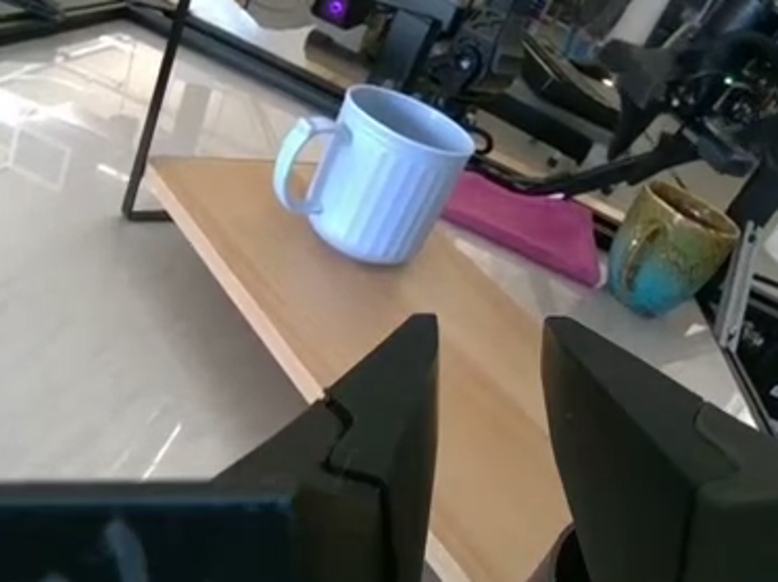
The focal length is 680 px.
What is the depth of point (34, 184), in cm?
43.6
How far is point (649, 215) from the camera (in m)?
0.665
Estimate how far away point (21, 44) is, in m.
0.591
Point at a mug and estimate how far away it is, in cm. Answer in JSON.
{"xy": [399, 149], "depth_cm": 38.0}
